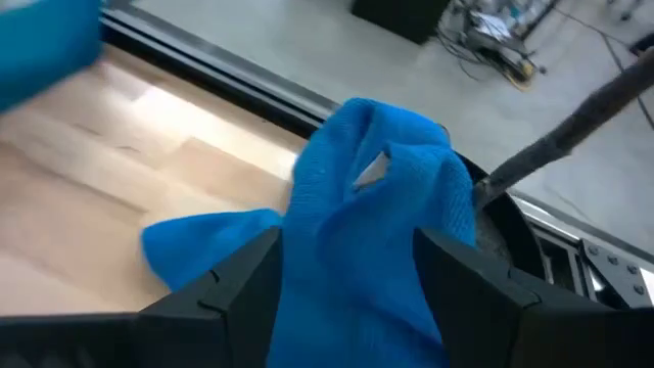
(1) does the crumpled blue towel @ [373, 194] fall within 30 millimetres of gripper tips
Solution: Yes
